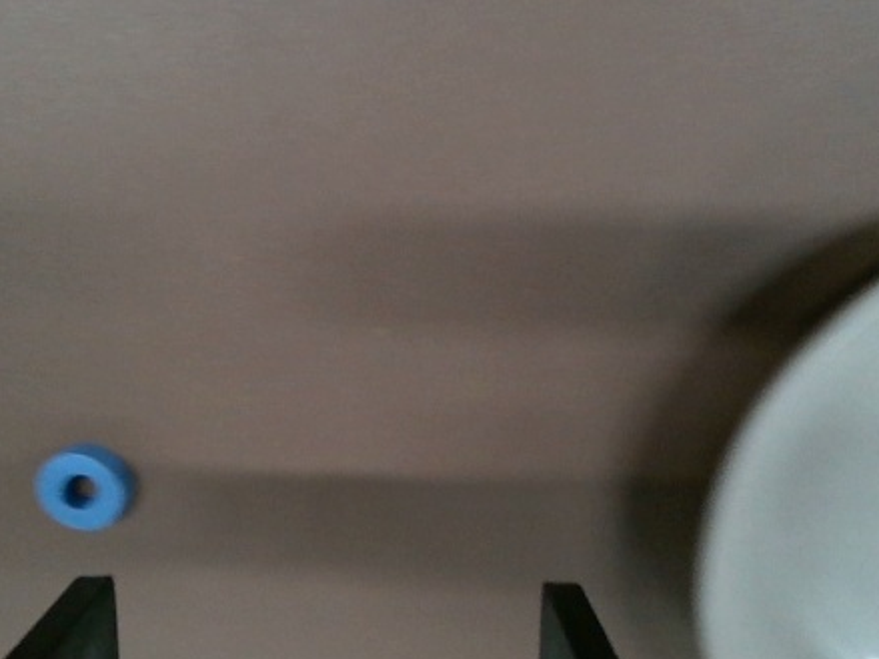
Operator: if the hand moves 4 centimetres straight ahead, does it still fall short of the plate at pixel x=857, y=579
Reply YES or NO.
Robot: YES
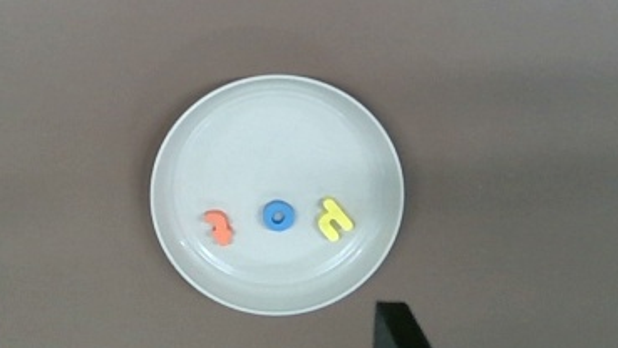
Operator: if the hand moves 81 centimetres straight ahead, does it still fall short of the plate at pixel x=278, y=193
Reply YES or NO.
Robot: NO
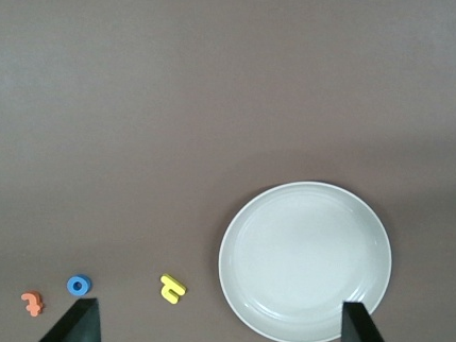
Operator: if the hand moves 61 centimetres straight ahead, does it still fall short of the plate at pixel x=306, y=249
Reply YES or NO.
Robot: NO
